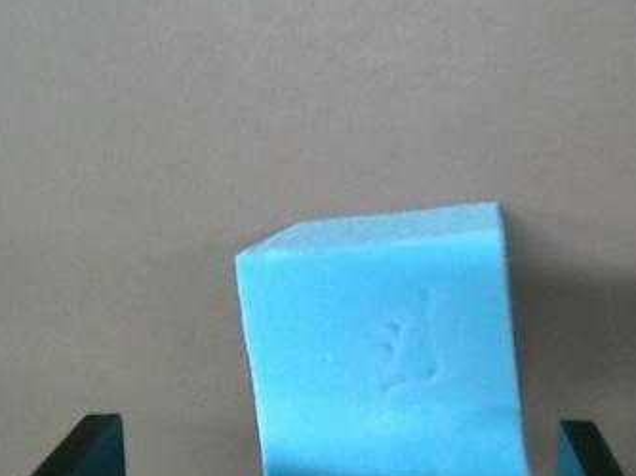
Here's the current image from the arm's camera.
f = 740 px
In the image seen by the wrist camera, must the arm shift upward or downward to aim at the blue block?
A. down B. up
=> B
